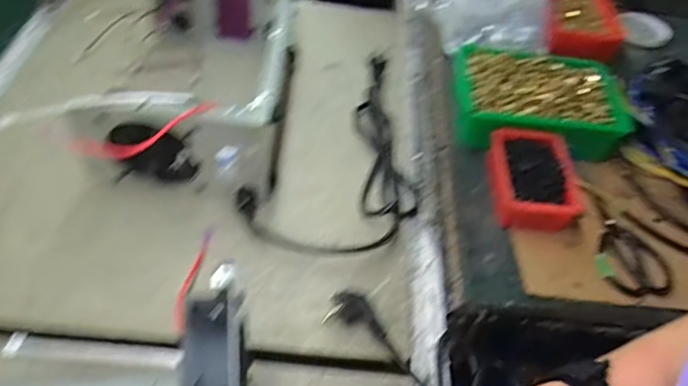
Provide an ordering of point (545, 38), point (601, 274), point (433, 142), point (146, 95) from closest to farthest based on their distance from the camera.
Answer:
point (146, 95)
point (601, 274)
point (433, 142)
point (545, 38)

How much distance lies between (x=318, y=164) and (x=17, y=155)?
40.9cm

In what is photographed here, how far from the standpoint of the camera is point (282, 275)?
25.83 inches

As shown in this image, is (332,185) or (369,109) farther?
(369,109)

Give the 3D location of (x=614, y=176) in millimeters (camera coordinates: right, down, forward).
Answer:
(412, -25, 821)

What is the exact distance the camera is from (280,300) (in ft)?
2.11

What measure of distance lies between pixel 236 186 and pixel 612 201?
53.9 centimetres

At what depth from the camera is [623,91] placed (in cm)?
89.5

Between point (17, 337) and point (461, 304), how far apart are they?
489mm

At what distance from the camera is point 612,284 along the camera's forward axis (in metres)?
0.69

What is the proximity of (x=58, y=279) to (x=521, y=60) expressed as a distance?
74.8 centimetres

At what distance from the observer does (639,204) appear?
0.79 meters

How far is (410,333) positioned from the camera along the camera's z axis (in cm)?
63.4

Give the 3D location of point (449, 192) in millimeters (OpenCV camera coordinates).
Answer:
(152, -1, 776)

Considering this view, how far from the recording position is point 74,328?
59.2 cm

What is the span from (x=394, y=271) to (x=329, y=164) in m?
0.18

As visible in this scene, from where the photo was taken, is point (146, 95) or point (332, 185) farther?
point (332, 185)

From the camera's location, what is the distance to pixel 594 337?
661 millimetres

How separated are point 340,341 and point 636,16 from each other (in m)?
1.03

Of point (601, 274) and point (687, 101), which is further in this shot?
point (687, 101)

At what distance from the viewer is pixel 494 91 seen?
81.0 cm

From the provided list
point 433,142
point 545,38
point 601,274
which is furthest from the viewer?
point 545,38

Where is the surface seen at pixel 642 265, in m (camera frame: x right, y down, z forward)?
(0.392, 0.095, 0.708)
